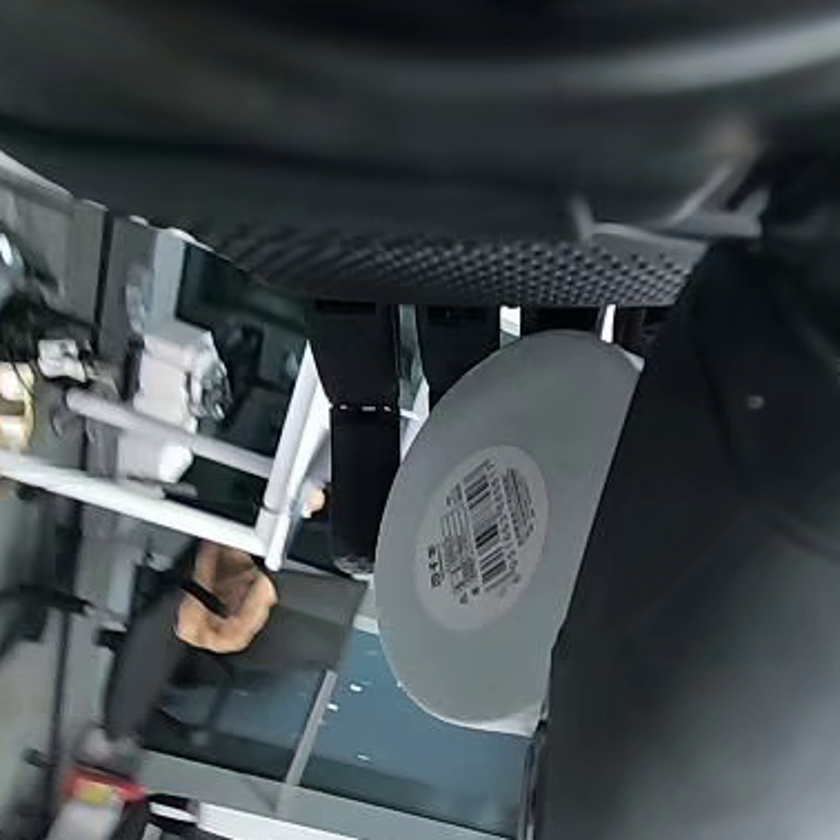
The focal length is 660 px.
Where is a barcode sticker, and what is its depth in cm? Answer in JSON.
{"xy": [485, 521], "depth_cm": 10.7}
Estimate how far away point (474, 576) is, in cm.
10.5
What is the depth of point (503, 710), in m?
0.093
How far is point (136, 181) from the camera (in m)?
0.050
